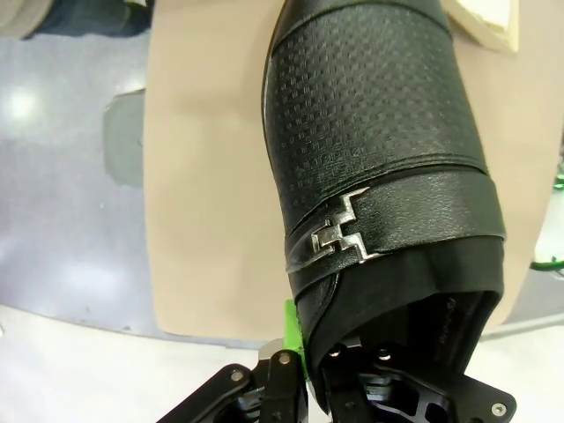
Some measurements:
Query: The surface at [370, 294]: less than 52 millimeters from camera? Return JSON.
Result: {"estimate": false}
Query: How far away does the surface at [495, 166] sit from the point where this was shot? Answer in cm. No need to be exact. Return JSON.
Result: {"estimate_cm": 37}
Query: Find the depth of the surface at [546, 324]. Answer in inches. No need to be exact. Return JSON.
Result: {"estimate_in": 65}
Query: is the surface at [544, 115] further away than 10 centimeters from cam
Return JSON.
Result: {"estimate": true}
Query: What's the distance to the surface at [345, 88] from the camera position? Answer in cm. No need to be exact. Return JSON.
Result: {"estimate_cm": 10}
